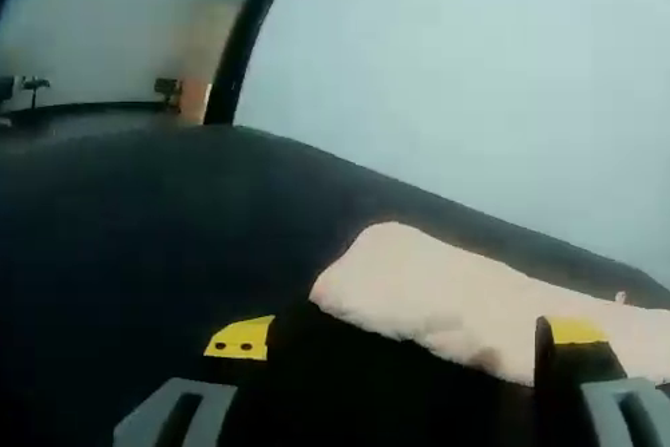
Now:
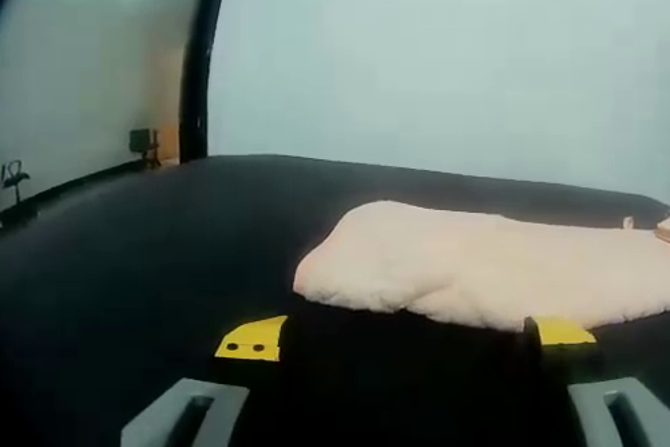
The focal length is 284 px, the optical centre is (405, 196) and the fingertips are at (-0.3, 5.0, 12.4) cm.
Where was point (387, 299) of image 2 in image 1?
[397, 327]
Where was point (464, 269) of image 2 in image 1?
[473, 313]
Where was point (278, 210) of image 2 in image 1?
[304, 207]
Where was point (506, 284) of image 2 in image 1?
[508, 333]
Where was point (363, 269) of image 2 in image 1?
[377, 292]
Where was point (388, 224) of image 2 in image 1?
[405, 249]
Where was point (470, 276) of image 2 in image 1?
[477, 321]
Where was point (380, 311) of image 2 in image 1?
[389, 337]
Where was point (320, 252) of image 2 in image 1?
[341, 261]
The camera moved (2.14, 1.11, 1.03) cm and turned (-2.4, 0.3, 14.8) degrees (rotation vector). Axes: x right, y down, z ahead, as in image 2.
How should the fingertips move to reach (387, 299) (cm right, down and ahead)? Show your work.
Match in image 1: (397, 327)
Lens distortion: too large to triangulate
Estimated depth ≈ 14.4 cm
Right of the camera ≈ -1.0 cm
Down from the camera ≈ 5.4 cm
Offset = (right, down, depth) − fingertips = (-1.0, 5.4, 14.4) − (-0.3, 5.0, 12.4) = (-0.7, 0.4, 2.0) cm
Between the fingers? no
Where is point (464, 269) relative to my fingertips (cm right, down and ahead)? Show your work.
Match in image 1: (473, 313)
Lens distortion: too large to triangulate
Estimated depth ≈ 13.6 cm
Right of the camera = (x − centre x) × depth / focal length = (464 − 405) × 13.6 / 284 = 2.8 cm
Down from the camera = (y − centre y) × depth / focal length = (269 − 196) × 13.6 / 284 = 3.5 cm
Offset = (right, down, depth) − fingertips = (2.8, 3.5, 13.6) − (-0.3, 5.0, 12.4) = (3.1, -1.5, 1.2) cm
Between the fingers? maybe
